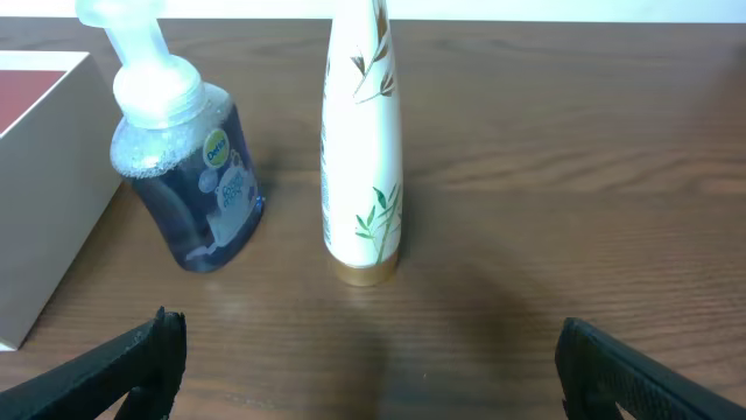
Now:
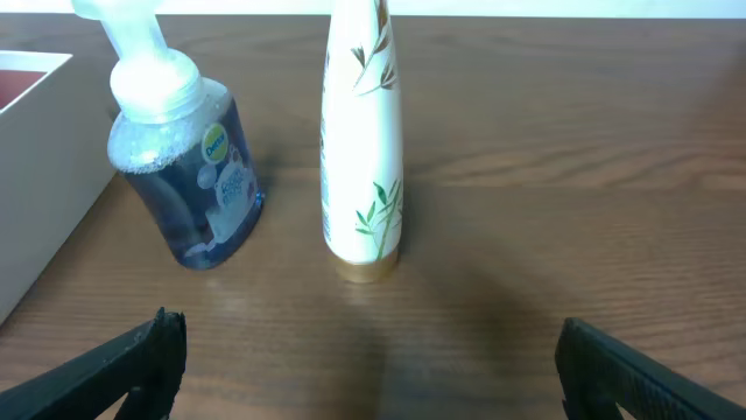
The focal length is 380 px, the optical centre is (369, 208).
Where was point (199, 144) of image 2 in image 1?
[201, 148]
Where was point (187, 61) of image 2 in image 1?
[188, 67]
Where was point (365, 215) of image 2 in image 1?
[365, 219]
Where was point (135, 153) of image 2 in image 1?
[138, 158]
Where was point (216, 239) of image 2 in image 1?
[217, 243]
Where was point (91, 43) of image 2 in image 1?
[98, 46]
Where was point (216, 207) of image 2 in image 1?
[217, 210]
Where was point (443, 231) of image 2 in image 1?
[442, 235]
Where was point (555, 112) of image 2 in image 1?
[554, 116]
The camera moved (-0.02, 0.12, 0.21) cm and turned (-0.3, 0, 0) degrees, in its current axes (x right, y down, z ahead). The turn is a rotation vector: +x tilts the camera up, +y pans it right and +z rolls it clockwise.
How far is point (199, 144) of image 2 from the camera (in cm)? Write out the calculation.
In image 1: (201, 148)
Lens distortion: small
With the camera's turn undone = (201, 148) rotated by (0.3, 0, 0) degrees = (201, 146)
Parallax in x = 201 - 199 = 2 px, too small to triangulate
Depth ≈ 20.4 cm
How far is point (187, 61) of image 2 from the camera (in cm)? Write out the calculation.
In image 1: (188, 67)
Lens distortion: small
With the camera's turn undone = (188, 67) rotated by (0.3, 0, 0) degrees = (188, 65)
Parallax in y = 65 - 61 = 4 px, too small to triangulate
Depth ≈ 19.6 cm
